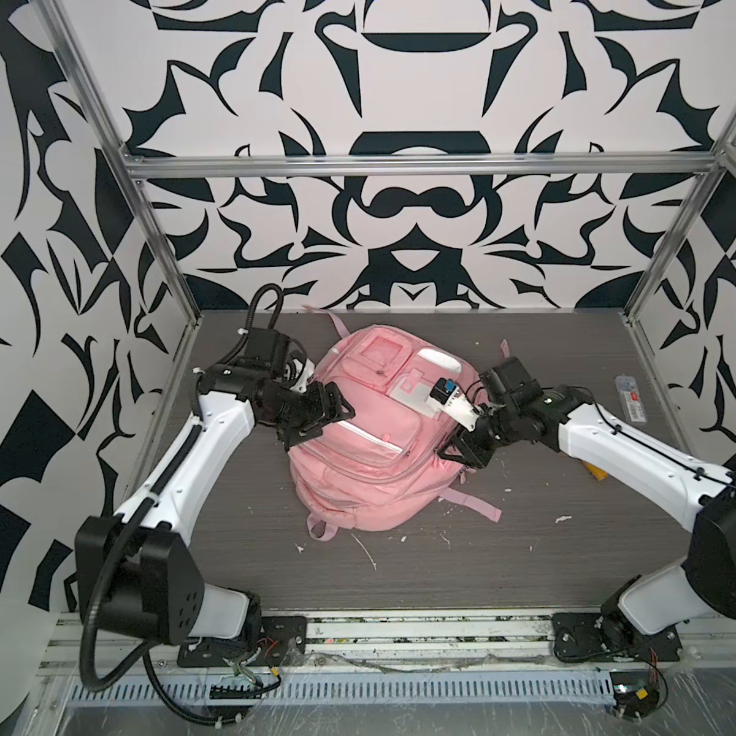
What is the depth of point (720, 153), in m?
0.930
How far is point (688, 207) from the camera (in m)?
1.027
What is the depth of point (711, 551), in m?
0.443
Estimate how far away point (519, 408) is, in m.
0.659
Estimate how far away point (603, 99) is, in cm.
87.9
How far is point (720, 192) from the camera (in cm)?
97.5
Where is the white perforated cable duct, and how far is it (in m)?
(406, 686), 0.720 m
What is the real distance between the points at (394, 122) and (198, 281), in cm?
64.1
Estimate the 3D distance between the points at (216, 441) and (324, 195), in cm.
68.9
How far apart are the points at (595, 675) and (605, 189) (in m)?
0.935
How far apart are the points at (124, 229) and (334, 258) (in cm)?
46.4
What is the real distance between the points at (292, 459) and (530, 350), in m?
0.658
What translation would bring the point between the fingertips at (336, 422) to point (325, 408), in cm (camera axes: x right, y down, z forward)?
-0.4, -3.5, -9.5
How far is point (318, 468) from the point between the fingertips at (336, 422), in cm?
10.9
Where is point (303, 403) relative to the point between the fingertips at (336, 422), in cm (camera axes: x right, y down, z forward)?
-3.9, -4.3, -9.8
